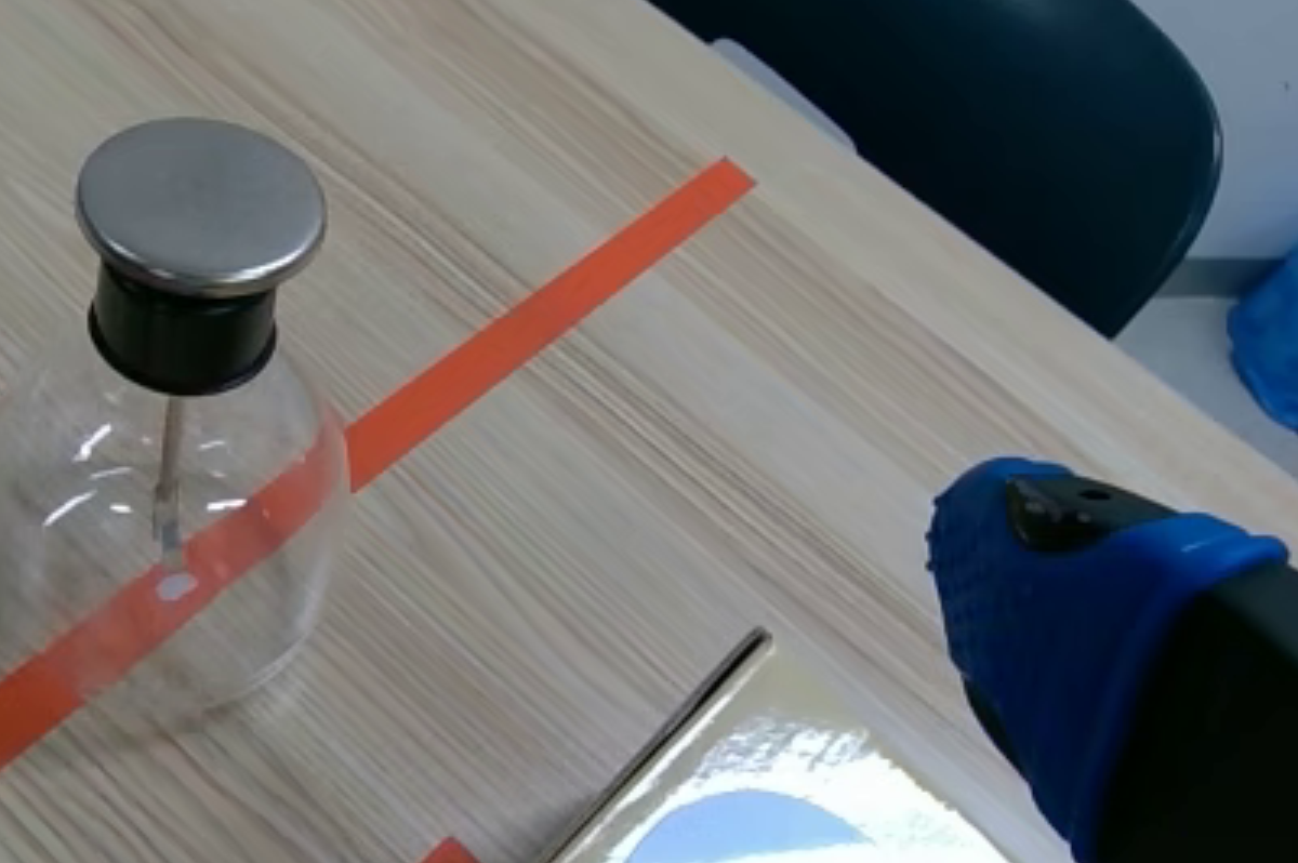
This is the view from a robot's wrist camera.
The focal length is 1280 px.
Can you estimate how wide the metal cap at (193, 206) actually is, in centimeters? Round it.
5 centimeters
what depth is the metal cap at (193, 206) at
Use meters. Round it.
0.26 meters
